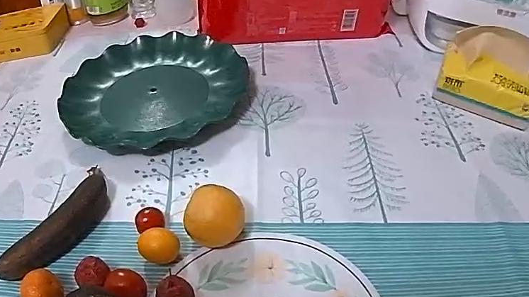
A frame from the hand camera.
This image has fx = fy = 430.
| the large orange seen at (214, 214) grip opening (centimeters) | 5 |
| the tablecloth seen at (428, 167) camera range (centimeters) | 45 |
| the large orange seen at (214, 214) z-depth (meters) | 0.35 |
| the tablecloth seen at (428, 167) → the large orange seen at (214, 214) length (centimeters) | 24 |
